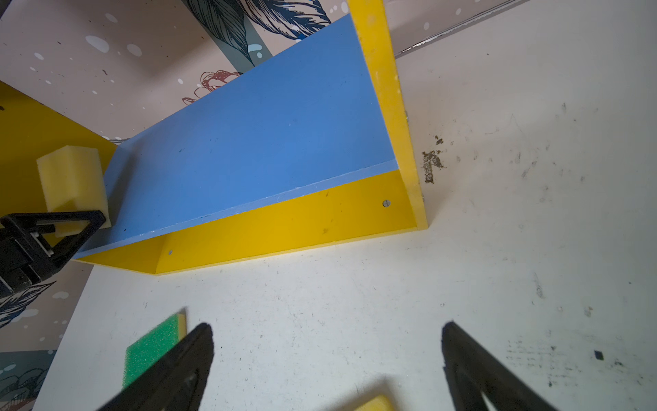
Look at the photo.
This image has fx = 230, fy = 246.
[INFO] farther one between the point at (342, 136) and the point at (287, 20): point at (287, 20)
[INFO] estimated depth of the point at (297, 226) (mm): 343
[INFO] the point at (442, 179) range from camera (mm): 288
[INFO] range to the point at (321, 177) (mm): 184
